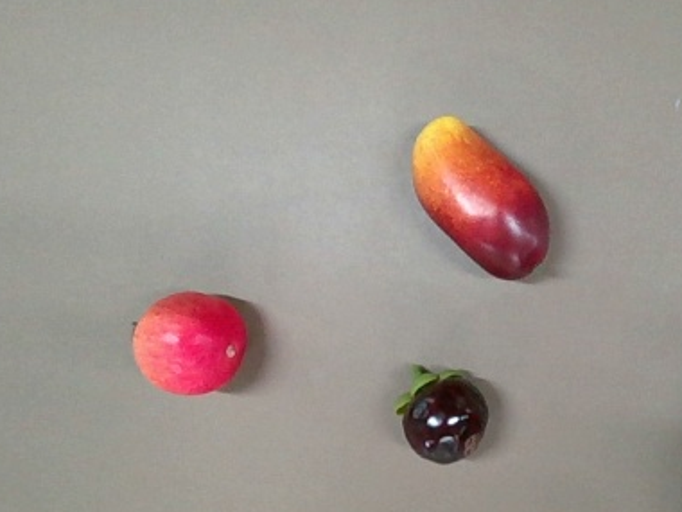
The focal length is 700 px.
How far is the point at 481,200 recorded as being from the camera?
0.443m

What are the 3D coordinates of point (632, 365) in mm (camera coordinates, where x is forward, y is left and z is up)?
(463, -204, -76)

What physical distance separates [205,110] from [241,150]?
1.70 inches

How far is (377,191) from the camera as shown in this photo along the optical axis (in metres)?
0.523

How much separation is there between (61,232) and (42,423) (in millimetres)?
165

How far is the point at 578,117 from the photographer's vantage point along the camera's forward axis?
18.71 inches

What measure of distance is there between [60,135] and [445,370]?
0.372 meters

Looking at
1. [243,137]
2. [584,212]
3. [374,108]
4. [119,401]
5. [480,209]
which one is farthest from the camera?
[119,401]

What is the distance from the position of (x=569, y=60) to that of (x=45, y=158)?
1.403 ft

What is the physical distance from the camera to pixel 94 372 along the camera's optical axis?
60.4 cm

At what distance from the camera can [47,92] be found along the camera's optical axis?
0.613 metres

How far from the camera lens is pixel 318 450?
54.0 centimetres

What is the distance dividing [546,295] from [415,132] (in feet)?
0.499

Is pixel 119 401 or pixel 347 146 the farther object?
pixel 119 401

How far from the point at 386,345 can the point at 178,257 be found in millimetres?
184

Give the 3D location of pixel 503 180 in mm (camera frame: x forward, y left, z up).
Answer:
(444, -105, 48)

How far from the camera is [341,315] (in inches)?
20.97

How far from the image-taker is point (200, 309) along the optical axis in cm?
51.0

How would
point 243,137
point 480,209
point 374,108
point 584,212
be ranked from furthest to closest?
1. point 243,137
2. point 374,108
3. point 584,212
4. point 480,209

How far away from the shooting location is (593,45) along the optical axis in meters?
0.472

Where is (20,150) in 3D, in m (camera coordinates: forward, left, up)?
(0.622, 0.264, 0.087)

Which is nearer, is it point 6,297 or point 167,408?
point 167,408
